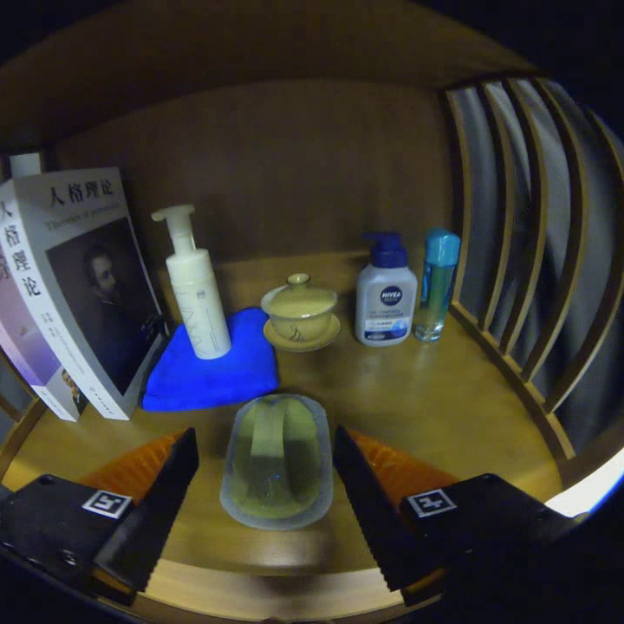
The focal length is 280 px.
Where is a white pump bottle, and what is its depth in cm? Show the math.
Pixel: (189, 263)
Endpoints: (172, 288), (214, 276)
Span in pixels = sqrt((214 - 172)^2 + (288 - 276)^2) = 44 px
Physical span ≈ 4.2 cm
Depth = focal length * physical span / span in pixels = 280 * 4.2 / 44 = 26.7 cm
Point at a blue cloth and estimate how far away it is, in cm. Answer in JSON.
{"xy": [192, 384], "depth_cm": 25.2}
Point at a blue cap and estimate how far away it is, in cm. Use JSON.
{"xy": [443, 241], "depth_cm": 21.8}
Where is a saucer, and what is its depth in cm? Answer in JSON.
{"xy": [282, 343], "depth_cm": 30.2}
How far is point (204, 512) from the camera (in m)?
0.156
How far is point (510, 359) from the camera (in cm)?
21.2
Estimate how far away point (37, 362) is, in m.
0.200
